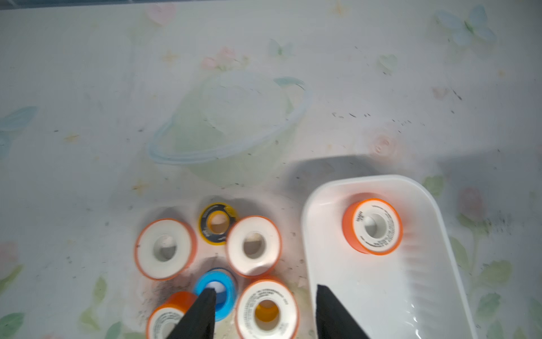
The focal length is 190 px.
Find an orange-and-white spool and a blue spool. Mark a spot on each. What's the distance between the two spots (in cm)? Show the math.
Orange-and-white spool: pixel (371, 220), depth ≈ 24.7 cm
Blue spool: pixel (219, 277), depth ≈ 24.0 cm
Offset across the image ≈ 20.7 cm
Depth offset = 24.7 - 24.0 = 0.7 cm
Straight-line distance = √(offset across the image² + depth offset²) = √(20.7² + 0.7²) = 20.7 cm
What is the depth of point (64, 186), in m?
0.28
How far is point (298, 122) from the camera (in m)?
0.31
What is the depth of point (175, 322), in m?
0.21
